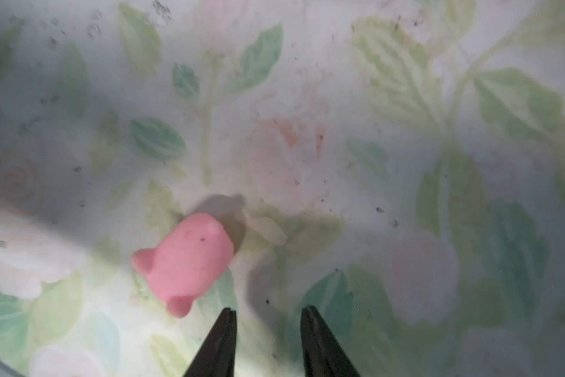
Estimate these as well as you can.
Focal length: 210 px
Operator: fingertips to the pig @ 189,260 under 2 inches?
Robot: yes
